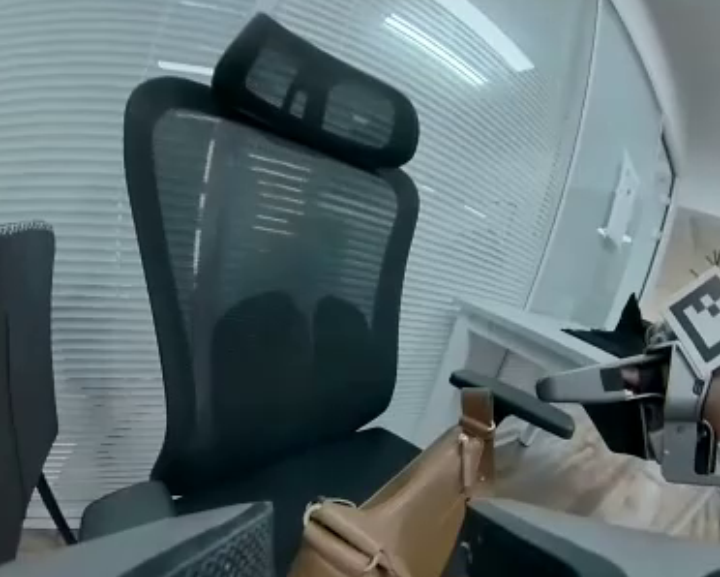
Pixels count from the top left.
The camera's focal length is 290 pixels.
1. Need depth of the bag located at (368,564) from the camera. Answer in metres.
0.107
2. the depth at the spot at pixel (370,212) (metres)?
0.545
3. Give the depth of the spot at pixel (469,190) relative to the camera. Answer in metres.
0.780
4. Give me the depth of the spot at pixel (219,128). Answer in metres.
0.372
